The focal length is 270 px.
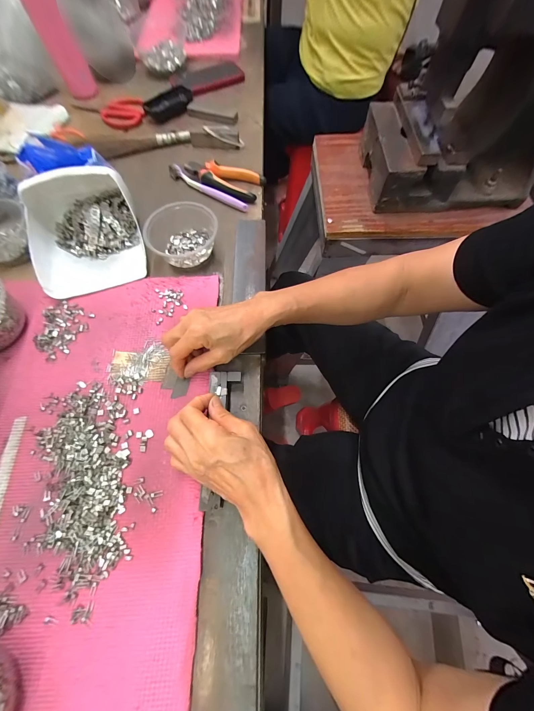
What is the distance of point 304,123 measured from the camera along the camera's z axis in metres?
0.948

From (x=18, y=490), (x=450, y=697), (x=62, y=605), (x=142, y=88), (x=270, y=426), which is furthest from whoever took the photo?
(x=270, y=426)

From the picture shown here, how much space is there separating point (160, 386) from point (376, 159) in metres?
0.538

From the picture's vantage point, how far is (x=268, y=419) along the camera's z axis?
992 mm

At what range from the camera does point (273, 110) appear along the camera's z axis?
0.912m

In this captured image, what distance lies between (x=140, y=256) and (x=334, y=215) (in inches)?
14.17

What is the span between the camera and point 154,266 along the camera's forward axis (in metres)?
0.410

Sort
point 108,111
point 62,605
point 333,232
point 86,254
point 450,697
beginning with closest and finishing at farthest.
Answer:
point 450,697 → point 62,605 → point 86,254 → point 333,232 → point 108,111

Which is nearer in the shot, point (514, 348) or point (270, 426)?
point (514, 348)

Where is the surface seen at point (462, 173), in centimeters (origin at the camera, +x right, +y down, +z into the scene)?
(32.8, -30.6, 44.8)

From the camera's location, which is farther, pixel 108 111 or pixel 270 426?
pixel 270 426

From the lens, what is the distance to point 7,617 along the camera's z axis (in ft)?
0.839

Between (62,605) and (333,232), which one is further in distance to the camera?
(333,232)

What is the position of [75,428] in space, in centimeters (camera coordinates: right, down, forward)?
(-22.9, 8.7, 31.9)

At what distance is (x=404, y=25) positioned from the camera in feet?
2.660

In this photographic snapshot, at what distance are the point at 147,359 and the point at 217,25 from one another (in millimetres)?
986

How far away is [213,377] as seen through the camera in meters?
0.326

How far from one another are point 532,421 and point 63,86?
1.039 meters

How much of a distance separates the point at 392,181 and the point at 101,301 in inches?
20.15

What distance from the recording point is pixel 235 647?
0.838 ft

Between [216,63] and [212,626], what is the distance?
1097 mm

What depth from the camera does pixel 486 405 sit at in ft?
0.707

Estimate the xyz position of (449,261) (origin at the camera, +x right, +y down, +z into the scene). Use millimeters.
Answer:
(200, -104, 292)
